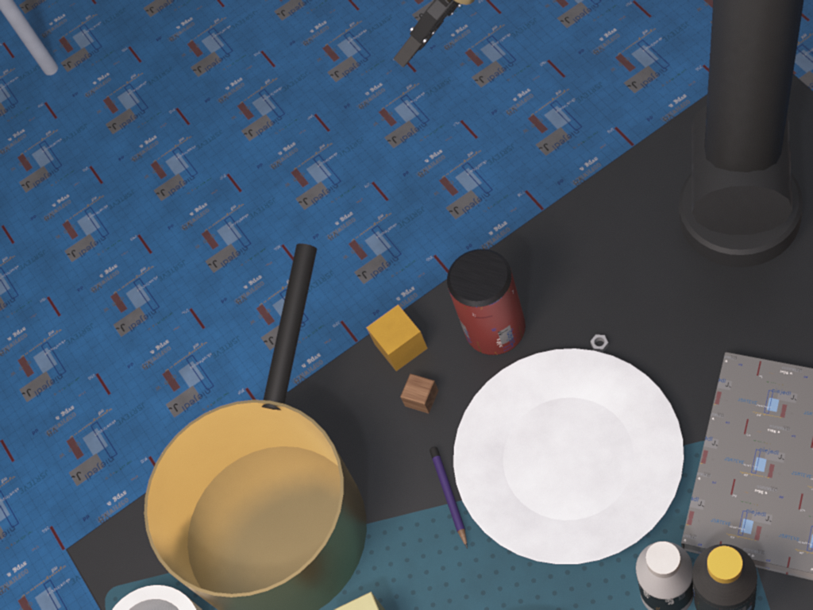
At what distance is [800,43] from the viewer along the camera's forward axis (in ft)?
7.790

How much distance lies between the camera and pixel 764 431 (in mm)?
1390

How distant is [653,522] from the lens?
1376 mm

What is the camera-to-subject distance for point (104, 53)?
8.749 ft

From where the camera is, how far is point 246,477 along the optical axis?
149.7cm

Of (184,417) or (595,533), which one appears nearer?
(595,533)

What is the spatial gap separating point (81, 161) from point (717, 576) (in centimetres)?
165.2

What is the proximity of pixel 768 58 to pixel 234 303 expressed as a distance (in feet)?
4.268

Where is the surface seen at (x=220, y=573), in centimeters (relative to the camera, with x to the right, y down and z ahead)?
(-19.1, 27.6, 145.4)

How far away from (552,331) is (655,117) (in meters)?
0.955

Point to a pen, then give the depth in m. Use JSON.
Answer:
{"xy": [448, 494], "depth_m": 1.439}

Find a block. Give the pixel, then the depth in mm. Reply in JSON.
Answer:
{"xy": [397, 337], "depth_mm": 1496}

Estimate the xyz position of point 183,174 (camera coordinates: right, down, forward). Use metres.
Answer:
(-0.395, -0.231, 2.502)

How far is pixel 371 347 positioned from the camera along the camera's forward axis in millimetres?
1545

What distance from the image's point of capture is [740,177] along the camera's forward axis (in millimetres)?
1381

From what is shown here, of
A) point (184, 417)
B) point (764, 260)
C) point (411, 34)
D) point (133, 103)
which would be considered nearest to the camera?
point (411, 34)

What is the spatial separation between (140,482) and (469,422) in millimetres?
932

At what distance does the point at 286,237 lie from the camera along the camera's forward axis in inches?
94.41

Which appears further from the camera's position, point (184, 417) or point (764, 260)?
point (184, 417)
